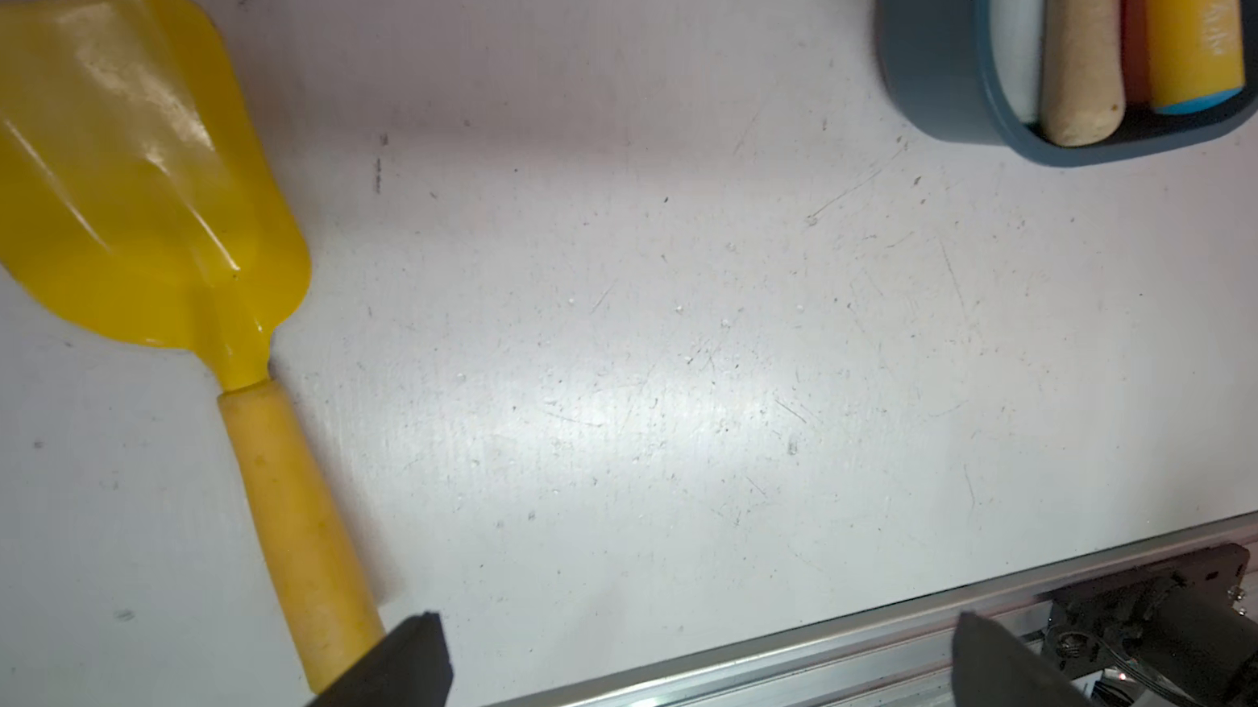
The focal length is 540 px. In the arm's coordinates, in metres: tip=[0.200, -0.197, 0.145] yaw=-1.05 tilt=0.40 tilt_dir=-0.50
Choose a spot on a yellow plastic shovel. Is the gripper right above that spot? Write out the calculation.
Yellow plastic shovel: pixel (88, 142)
Where the gripper would land: (581, 390)
Gap right in the image ~ -0.122 m
Gap up in the image ~ 0.085 m
Image right, in the arm's axes = (cos(yaw), sin(yaw)) = (cos(-1.05), sin(-1.05)) = (0.498, -0.867)
Image up, in the arm's axes = (-sin(yaw), cos(yaw)) = (0.867, 0.498)
Move = gap right * image right + gap up * image up = -0.122 * (0.498, -0.867) + 0.085 * (0.867, 0.498) = (0.013, 0.148) m
New position = tip + move = (0.200, -0.197) + (0.013, 0.148) = (0.213, -0.049) m
Length of the move = sqrt(0.013**2 + 0.148**2) = 0.149 m
Lined up (within 0.02 m)? 0.149 >= 0.02, so no
